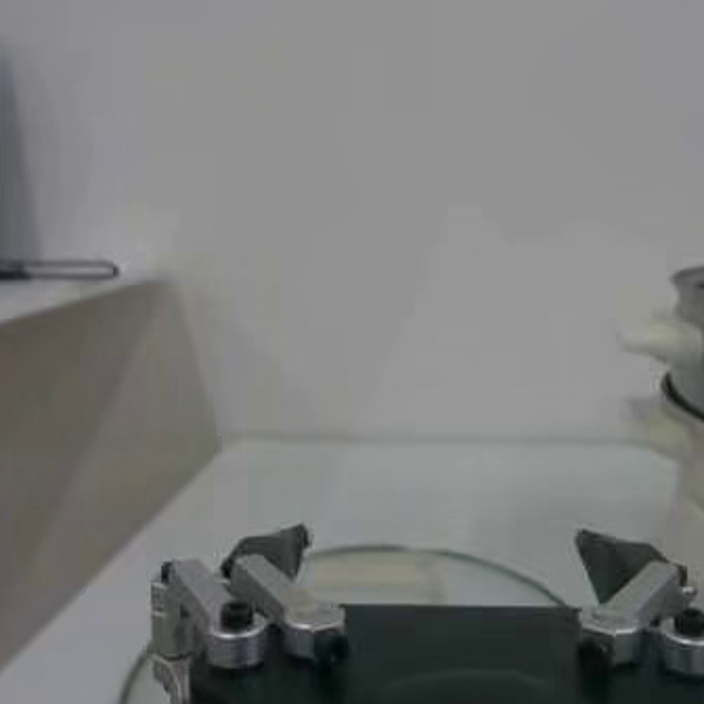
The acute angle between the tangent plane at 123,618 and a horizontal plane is 0 degrees.
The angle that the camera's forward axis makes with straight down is 75 degrees.
